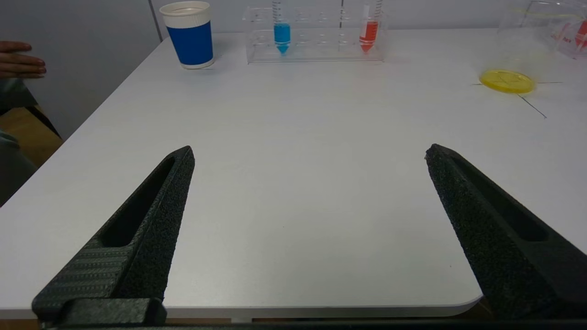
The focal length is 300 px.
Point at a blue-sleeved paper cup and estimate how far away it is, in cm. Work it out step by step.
Position in the image: (186, 14)
Edges: (170, 36), (211, 33)
Apparent size = √((211 − 170)² + (36 − 33)²) = 41 px
Real size ≈ 6.3 cm
Distance from the camera = focal length × real size ÷ apparent size = 300 × 6.3 ÷ 41 = 46.1 cm
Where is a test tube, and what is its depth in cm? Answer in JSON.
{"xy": [282, 30], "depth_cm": 50.5}
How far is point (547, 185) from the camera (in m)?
0.283
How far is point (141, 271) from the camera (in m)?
0.075
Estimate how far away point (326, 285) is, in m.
0.215
